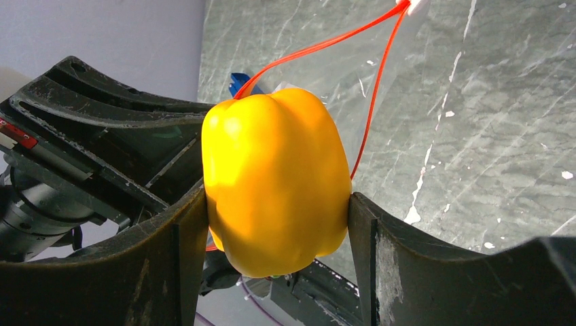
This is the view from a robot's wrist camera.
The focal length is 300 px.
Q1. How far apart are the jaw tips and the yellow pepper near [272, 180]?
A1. 39 mm

